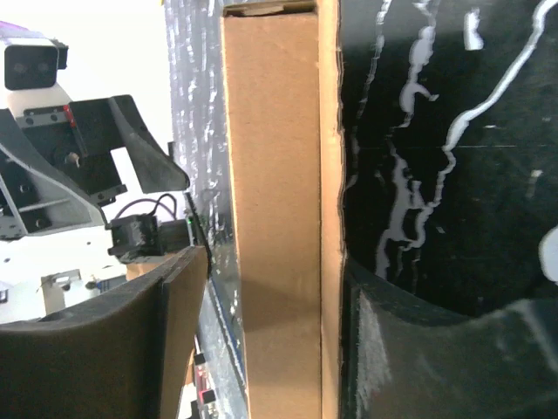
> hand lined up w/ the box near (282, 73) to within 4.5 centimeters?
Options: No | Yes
No
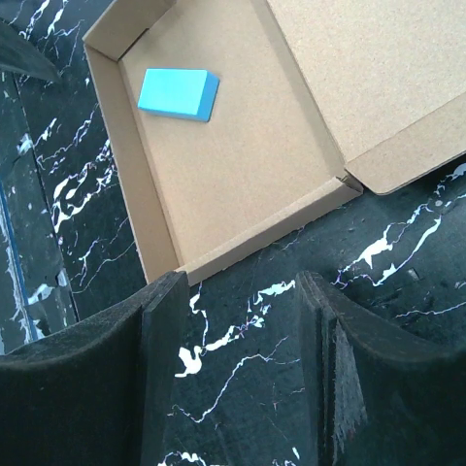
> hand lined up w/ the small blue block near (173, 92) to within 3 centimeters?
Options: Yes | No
No
